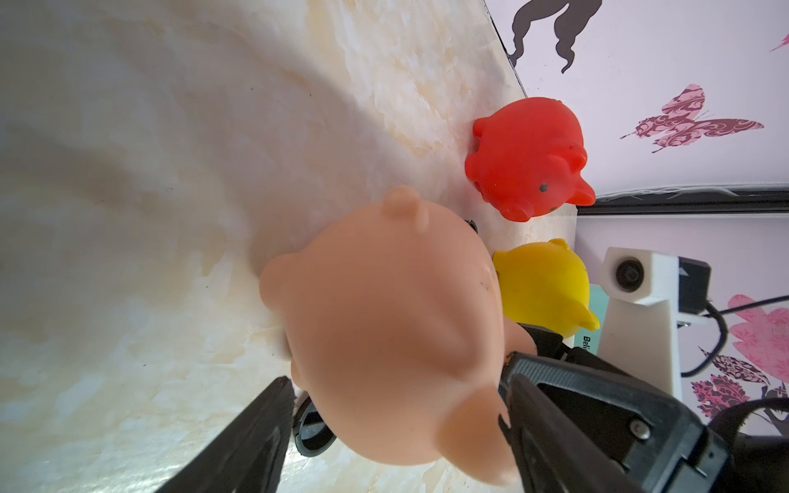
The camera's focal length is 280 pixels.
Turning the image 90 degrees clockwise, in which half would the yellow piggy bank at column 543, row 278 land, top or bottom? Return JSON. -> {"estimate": "bottom"}
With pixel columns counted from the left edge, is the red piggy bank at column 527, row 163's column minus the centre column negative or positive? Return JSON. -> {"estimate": "positive"}
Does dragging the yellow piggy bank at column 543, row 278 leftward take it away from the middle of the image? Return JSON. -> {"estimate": "no"}
